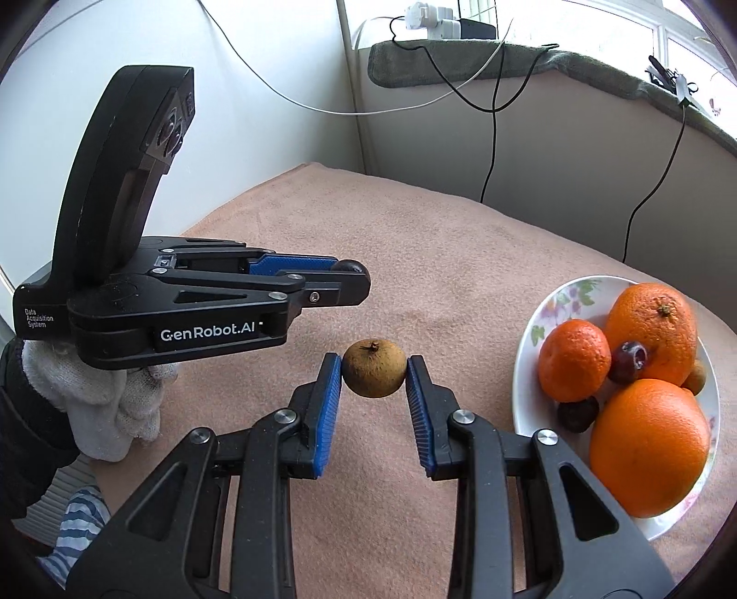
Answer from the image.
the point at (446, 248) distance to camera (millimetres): 240
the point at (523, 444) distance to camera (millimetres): 65
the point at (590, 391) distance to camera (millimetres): 95
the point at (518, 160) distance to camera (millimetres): 330
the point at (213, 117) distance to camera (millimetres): 280
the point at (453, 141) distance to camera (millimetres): 383
